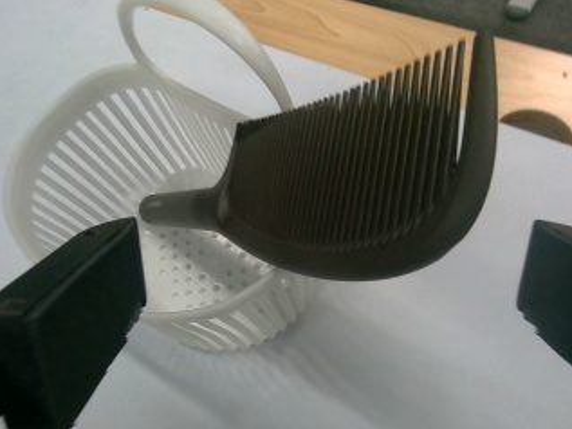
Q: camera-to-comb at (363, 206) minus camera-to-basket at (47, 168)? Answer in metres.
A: -0.101 m
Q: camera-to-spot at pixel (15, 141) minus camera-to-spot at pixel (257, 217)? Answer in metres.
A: 0.183 m
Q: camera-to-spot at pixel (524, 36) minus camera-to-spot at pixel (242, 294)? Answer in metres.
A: 0.937 m
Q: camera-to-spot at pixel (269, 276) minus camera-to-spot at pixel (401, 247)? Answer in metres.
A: 0.044 m
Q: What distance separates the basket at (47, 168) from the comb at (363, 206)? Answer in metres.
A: 0.171 m
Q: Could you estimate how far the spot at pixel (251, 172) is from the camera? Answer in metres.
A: 0.140 m
